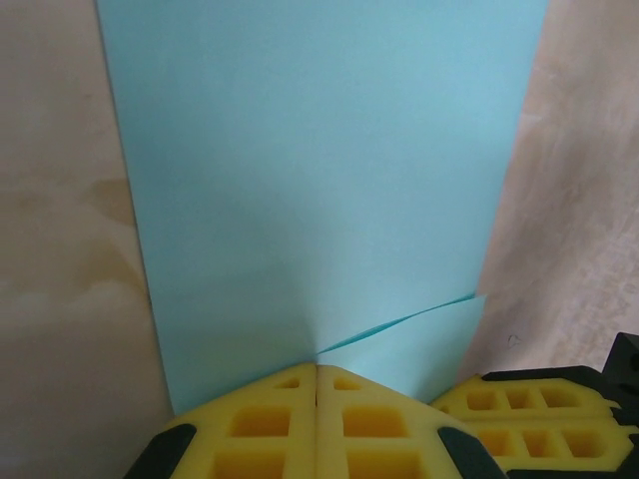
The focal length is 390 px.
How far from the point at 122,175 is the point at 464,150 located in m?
0.085

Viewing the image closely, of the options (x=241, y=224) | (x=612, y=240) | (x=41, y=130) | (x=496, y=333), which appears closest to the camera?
(x=41, y=130)

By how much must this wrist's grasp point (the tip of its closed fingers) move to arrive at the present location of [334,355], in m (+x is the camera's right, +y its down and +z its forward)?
(0.005, -0.006, 0.004)

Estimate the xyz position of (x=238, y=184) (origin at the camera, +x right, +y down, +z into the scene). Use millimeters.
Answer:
(-13, -10, 66)

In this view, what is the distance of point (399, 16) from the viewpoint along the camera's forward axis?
0.249 ft

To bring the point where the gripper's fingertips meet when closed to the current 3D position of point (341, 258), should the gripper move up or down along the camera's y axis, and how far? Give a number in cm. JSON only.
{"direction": "up", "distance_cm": 3.1}

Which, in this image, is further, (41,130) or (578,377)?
(578,377)

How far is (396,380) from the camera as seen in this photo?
12.2 centimetres

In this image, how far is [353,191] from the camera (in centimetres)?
8.4

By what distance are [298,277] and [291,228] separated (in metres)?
0.012

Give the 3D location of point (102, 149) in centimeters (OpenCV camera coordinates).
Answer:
(-2.8, -1.2, 5.2)

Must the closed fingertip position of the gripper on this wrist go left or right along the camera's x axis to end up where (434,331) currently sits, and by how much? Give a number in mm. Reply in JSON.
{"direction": "right", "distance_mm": 39}

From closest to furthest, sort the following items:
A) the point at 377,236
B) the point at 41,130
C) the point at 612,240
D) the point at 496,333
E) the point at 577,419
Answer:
the point at 41,130 → the point at 377,236 → the point at 577,419 → the point at 496,333 → the point at 612,240

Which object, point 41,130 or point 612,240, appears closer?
point 41,130

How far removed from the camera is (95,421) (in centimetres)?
6.4

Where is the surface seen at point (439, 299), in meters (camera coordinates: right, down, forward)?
(0.040, 0.018, 0.122)

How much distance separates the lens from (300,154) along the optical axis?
0.236ft

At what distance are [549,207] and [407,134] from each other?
0.098 meters

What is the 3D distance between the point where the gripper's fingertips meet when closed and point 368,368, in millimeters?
22

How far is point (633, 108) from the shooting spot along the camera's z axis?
7.04 inches

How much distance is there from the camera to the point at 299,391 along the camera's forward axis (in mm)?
76

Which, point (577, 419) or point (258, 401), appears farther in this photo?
point (577, 419)

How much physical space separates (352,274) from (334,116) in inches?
1.44

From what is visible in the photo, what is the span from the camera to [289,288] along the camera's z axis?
81mm

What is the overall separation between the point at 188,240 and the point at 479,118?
0.272ft

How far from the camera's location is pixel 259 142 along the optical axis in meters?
0.066

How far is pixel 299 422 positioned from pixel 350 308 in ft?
0.117
